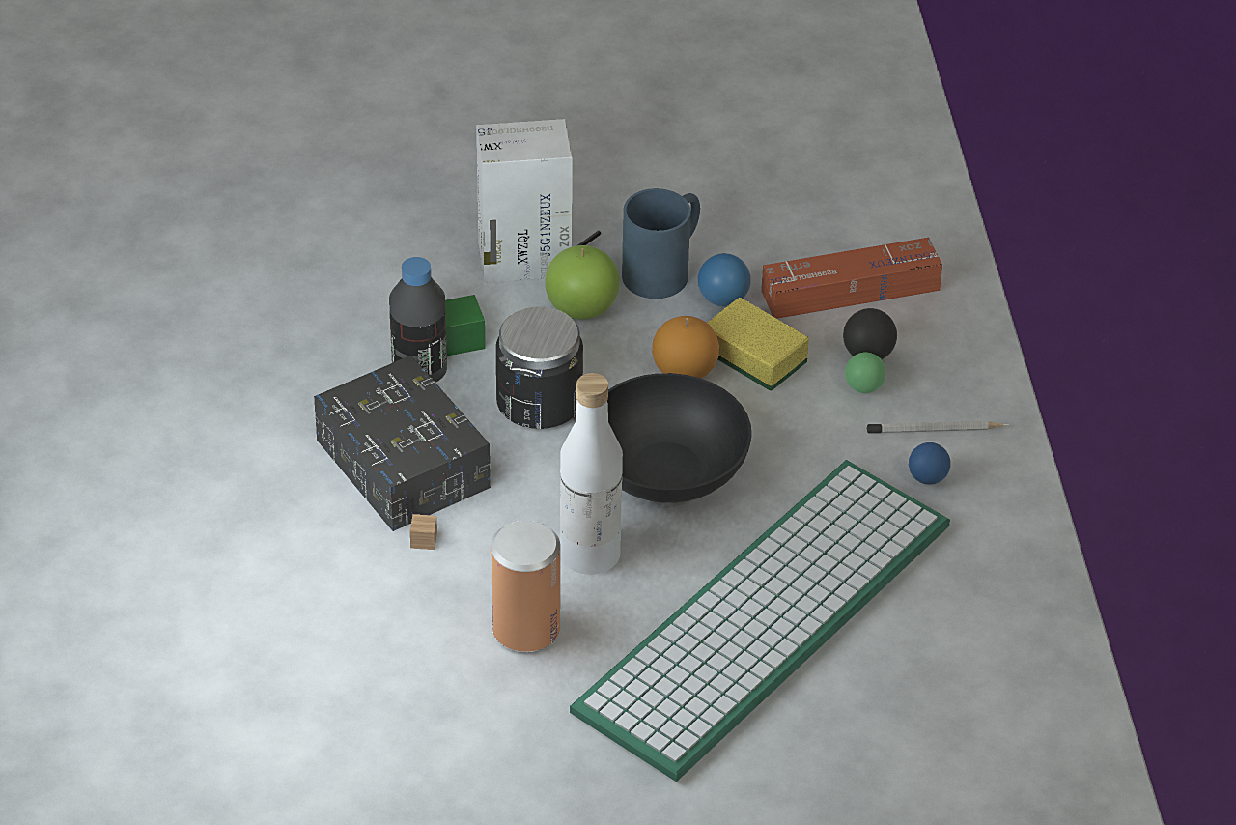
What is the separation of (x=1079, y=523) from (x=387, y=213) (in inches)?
43.82

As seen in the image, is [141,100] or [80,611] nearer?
[80,611]

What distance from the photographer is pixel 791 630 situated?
3.240m

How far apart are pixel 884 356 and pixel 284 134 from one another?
75.5 cm

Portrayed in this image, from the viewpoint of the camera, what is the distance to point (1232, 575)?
4257 millimetres

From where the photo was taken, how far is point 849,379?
3.481 metres

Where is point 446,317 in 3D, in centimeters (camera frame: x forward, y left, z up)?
(351.2, 17.9, 10.0)

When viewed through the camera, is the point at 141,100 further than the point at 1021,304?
No

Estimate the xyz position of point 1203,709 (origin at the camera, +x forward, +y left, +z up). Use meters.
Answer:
(4.095, -0.715, -0.362)

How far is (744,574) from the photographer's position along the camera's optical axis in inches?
129.48

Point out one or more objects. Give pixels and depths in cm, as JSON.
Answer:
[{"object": "keyboard", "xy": [758, 619], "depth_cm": 324.7}, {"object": "bottle", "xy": [591, 483], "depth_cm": 322.0}]

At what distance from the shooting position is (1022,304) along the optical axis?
4618mm

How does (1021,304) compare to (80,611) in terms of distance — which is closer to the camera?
(80,611)

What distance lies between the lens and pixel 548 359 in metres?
3.386

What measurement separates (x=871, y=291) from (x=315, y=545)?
26.74 inches

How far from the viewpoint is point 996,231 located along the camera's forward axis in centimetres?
472.8

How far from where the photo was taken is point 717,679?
3.190m

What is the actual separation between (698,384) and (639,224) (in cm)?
25.4
